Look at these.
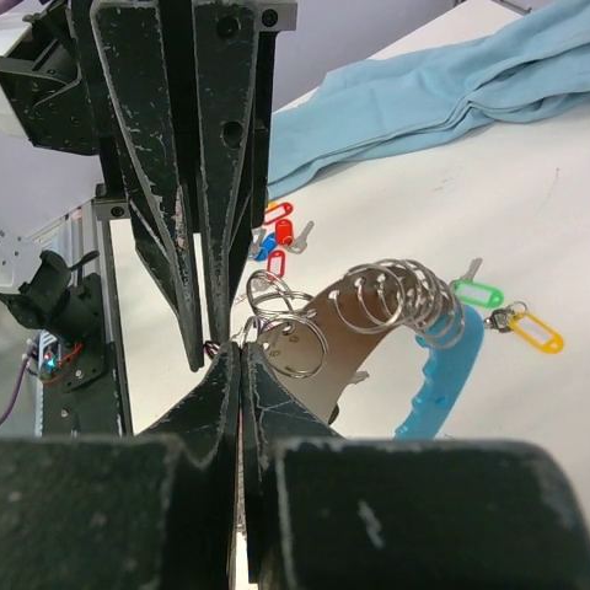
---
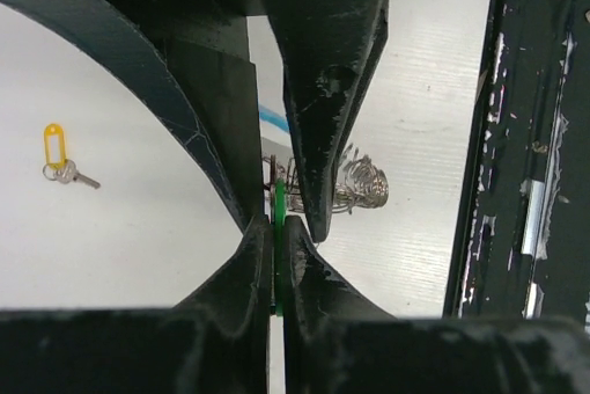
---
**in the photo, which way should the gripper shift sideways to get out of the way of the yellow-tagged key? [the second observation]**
right

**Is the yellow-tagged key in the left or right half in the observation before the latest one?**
right

